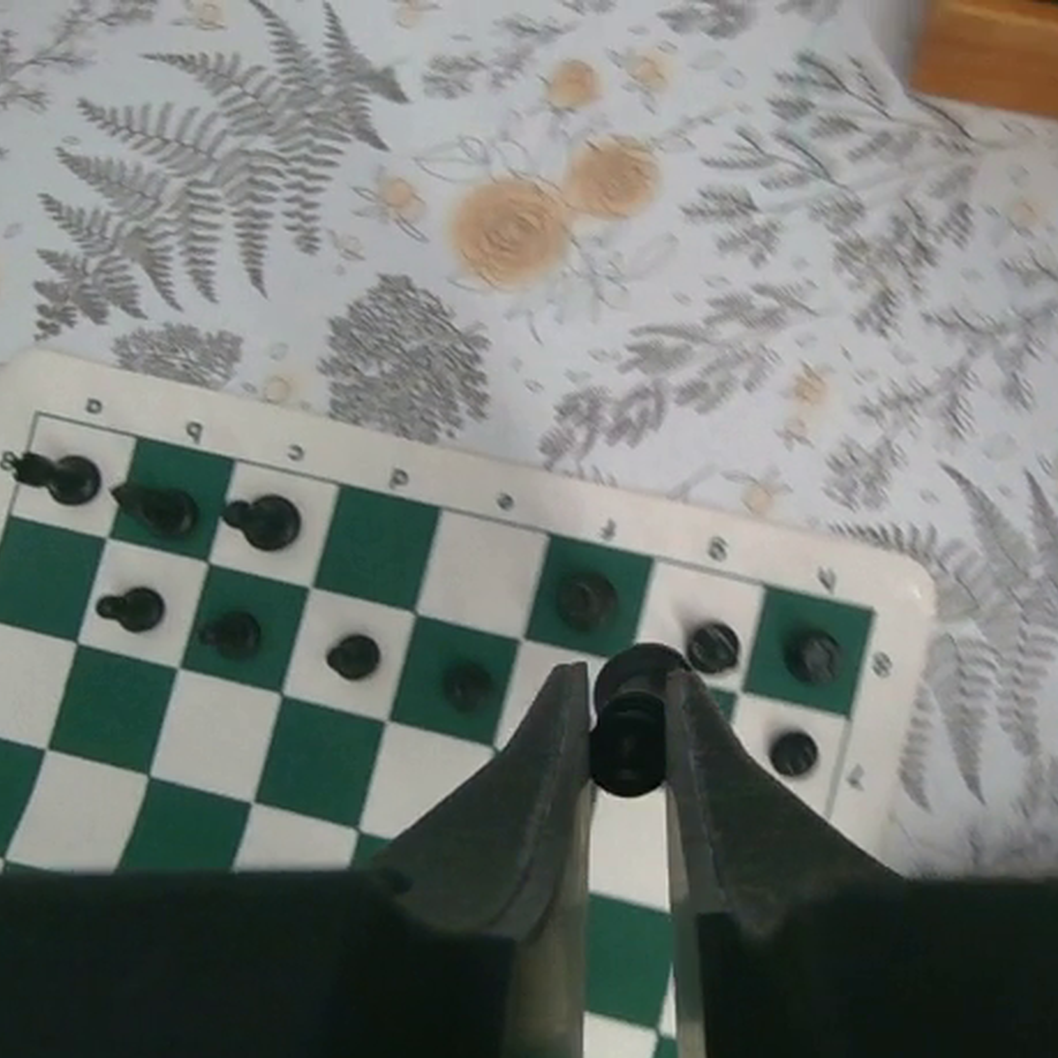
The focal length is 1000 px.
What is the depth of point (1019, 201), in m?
0.34
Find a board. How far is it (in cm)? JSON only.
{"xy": [97, 750], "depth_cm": 33.3}
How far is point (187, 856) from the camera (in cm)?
32.9
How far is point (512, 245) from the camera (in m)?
0.35
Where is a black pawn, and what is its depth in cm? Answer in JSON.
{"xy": [268, 517], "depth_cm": 32.8}
